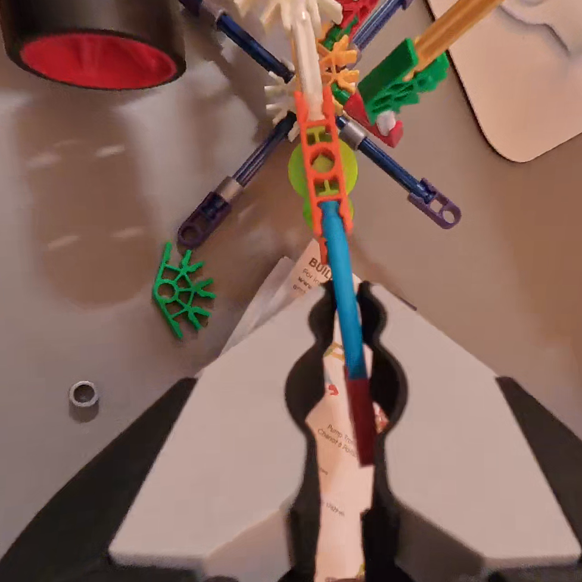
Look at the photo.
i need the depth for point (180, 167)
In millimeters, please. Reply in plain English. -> Point (180, 167) lies at roughly 210 millimeters from the camera.
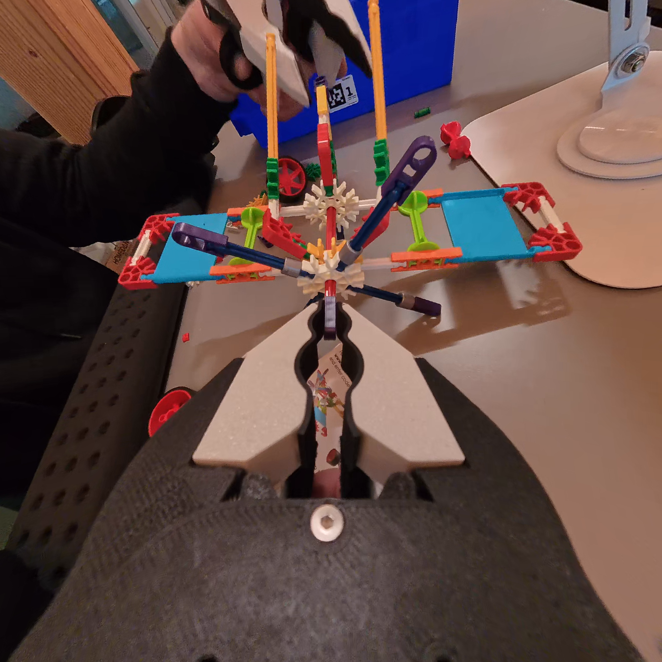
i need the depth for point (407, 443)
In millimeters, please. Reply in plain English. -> Point (407, 443) lies at roughly 67 millimeters from the camera.
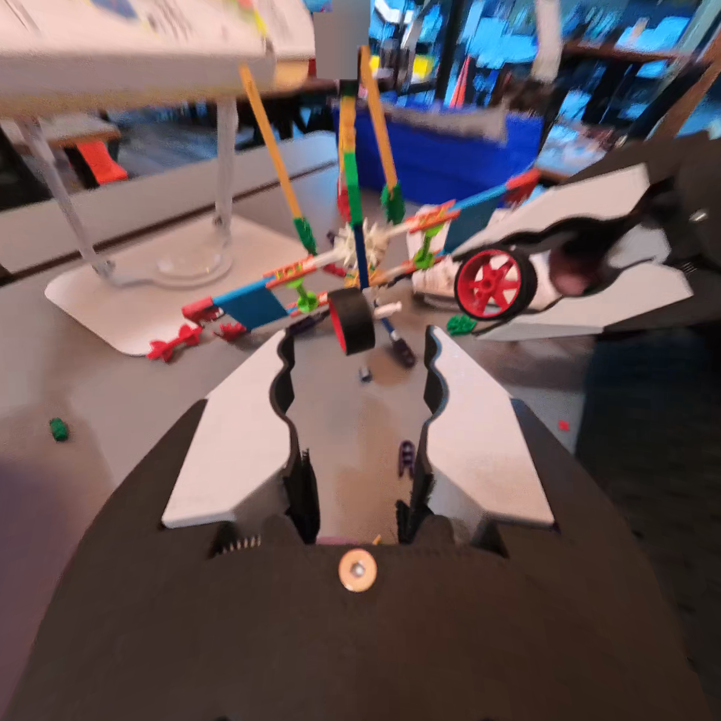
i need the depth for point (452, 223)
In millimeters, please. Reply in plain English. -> Point (452, 223) lies at roughly 229 millimeters from the camera.
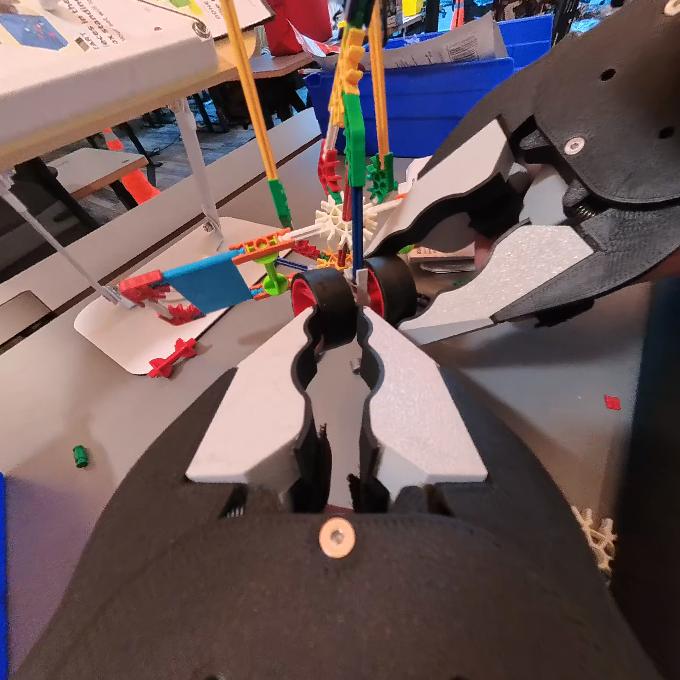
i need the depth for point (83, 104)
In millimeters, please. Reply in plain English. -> Point (83, 104) lies at roughly 178 millimeters from the camera.
